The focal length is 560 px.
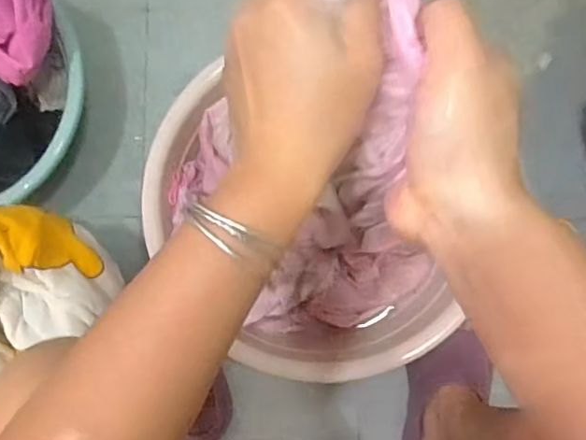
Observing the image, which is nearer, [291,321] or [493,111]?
[493,111]

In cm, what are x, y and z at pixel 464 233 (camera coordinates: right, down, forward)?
(7.2, 0.7, 25.5)

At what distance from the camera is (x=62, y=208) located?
0.720 m

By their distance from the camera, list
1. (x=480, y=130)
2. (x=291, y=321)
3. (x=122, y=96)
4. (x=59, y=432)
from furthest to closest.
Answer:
(x=122, y=96)
(x=291, y=321)
(x=480, y=130)
(x=59, y=432)

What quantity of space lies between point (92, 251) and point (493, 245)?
0.440 m

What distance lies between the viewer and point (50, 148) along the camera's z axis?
656 millimetres

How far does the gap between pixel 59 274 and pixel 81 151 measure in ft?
0.950

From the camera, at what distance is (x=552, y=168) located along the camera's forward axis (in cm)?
79.9

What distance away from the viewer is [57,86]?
704 millimetres

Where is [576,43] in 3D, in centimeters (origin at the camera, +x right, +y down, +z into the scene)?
(36.1, -22.5, 81.7)

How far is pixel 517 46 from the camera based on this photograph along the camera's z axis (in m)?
0.814

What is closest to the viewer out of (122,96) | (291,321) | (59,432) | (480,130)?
(59,432)

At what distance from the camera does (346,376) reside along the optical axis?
2.030 ft

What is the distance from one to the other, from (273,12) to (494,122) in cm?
10.5

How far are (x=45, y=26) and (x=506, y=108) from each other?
52.7cm

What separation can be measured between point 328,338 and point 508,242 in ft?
1.521

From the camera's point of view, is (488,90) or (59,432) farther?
(488,90)

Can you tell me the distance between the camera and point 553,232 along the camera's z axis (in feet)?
0.800

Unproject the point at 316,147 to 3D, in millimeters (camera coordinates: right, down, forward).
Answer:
(9, -33, 266)

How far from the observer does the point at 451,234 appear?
10.19 inches

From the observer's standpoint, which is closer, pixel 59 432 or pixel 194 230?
pixel 59 432

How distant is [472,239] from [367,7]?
11.4 cm

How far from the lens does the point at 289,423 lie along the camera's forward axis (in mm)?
732
